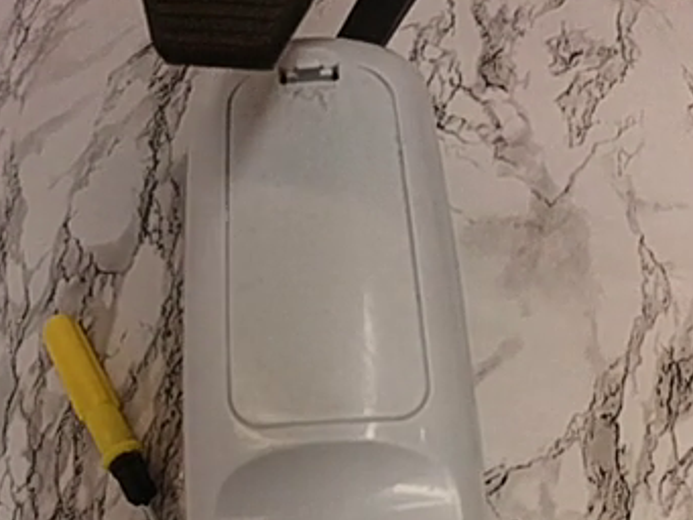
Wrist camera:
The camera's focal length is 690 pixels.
<question>Tell me the distance between the camera and point (27, 216).</question>
<answer>In camera coordinates, point (27, 216) has a depth of 34.7 cm.</answer>
<question>Camera distance of point (47, 189)?</question>
<answer>The distance between the camera and point (47, 189) comes out to 35.1 cm.</answer>
<question>Is point (513, 313) located more distant from the camera compared to point (383, 78)? (yes/no)</question>
<answer>yes</answer>
<question>For my depth test, please say which of point (665, 478) and point (507, 352) is the farther object.</question>
<answer>In terms of distance to the camera, between point (665, 478) and point (507, 352) the larger belongs to point (507, 352).</answer>
